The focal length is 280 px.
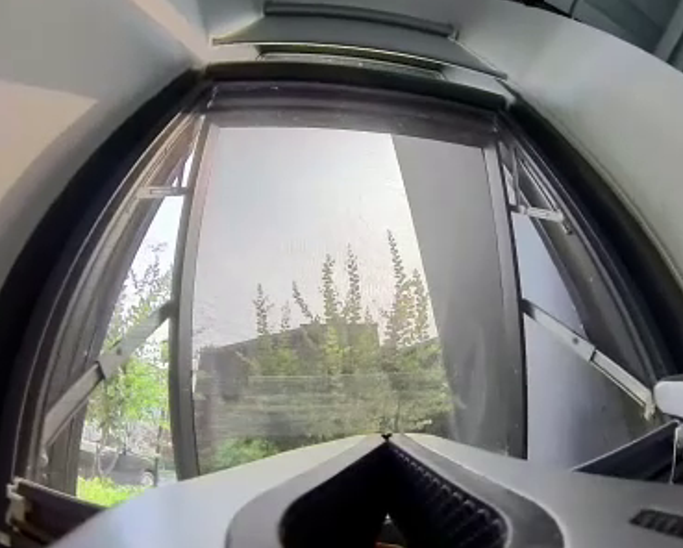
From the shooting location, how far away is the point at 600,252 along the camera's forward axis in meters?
0.300

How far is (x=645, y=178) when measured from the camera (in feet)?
0.879

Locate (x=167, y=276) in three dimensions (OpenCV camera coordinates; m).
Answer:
(-0.315, 0.001, 0.484)

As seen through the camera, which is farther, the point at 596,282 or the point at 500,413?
the point at 500,413

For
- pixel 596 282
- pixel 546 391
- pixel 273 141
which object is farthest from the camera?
pixel 273 141

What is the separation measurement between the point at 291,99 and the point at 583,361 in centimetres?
76.8

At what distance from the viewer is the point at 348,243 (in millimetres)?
564

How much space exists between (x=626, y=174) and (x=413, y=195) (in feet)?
1.365

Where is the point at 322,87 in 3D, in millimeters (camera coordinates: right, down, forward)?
(-51, -395, 551)

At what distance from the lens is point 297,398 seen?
496 mm

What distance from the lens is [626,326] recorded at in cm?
24.8

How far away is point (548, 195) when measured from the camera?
434 millimetres

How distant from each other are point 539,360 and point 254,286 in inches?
22.79

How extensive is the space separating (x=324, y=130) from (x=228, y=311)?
1.455ft

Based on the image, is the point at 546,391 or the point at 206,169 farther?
the point at 206,169

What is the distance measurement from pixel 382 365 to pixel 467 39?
1186 mm

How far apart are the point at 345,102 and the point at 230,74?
0.839 ft

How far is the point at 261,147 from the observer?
0.600m

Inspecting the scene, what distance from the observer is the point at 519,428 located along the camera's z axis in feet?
1.473

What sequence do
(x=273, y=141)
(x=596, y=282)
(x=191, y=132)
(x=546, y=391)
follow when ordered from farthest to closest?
(x=273, y=141)
(x=191, y=132)
(x=546, y=391)
(x=596, y=282)

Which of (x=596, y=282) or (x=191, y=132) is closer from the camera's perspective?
(x=596, y=282)

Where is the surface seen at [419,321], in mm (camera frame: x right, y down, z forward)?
(154, 95, 540)

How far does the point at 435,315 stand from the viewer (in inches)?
21.44
